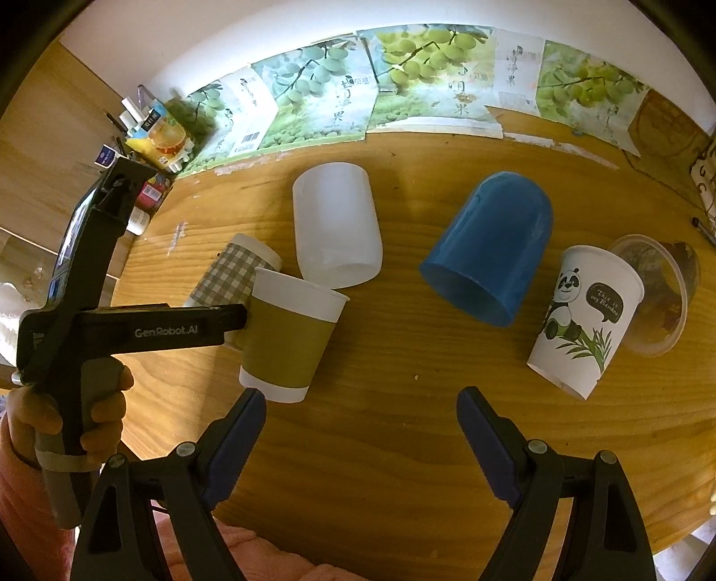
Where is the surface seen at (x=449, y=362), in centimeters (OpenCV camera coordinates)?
(6.3, 3.4, 19.2)

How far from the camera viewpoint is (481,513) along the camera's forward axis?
0.16 meters

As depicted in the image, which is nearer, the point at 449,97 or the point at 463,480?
the point at 463,480

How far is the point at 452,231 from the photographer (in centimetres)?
16.0

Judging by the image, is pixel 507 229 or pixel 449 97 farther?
pixel 449 97

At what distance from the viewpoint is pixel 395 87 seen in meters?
0.27

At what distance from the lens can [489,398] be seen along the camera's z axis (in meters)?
0.18

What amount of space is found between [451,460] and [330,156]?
31.1cm

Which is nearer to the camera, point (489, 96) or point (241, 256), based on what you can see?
point (241, 256)

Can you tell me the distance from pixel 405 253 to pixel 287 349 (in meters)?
0.12

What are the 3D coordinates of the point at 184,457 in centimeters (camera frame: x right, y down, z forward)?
(-5.3, 4.2, 6.1)

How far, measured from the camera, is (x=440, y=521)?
0.540 ft

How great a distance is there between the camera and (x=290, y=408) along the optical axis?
215 mm

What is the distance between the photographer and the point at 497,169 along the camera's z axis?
0.21m

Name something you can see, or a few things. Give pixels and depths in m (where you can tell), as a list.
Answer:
- kraft-sleeved cup [291,333]: 0.167 m
- clear lidded tub [671,294]
- panda cup [581,320]: 0.123 m
- frosted white cup [336,223]: 0.180 m

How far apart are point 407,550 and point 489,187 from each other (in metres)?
0.28

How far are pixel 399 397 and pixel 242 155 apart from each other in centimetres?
36.1

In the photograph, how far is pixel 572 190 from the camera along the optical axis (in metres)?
0.19
